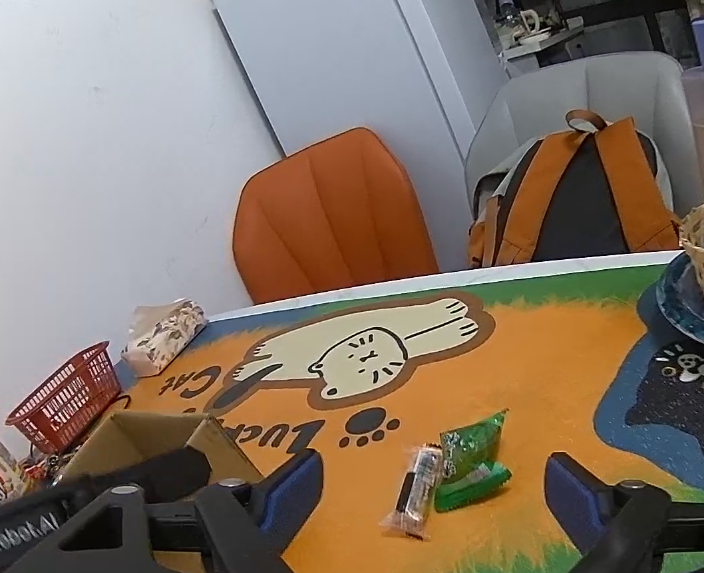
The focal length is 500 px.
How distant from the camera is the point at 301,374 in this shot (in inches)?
20.59

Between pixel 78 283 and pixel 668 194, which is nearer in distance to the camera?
pixel 668 194

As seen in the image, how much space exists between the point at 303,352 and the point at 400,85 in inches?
30.28

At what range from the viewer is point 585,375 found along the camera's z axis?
326 mm

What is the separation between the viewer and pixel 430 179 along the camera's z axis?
46.40 inches

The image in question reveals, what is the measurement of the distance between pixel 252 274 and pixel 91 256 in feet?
1.349

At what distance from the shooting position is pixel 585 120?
2.188 ft

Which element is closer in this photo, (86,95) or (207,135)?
(86,95)

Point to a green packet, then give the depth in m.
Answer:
[471, 463], 0.268 m

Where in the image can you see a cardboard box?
[165, 440]

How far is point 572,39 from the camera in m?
2.219

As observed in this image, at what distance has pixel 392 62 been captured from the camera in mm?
1067

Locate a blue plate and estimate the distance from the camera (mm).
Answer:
(684, 316), 281 mm

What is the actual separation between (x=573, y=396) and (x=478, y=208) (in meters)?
0.610

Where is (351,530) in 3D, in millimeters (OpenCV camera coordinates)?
(-5, 160, 303)

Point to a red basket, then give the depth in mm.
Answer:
(68,396), 668 mm

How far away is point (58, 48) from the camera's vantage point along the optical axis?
0.883 metres

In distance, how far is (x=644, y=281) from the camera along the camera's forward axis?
388 millimetres

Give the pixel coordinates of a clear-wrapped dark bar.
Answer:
(416,491)

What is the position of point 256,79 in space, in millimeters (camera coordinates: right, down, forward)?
(-272, -559, 1253)

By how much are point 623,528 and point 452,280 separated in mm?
500

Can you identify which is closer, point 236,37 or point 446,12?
point 446,12
